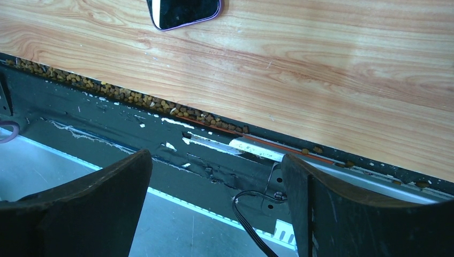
[INFO] side shift to align with the phone at (x=175, y=13) (millimetres; use signs: + is right): -38
[INFO] axial distance tip to the phone at (x=175, y=13) (millimetres): 126
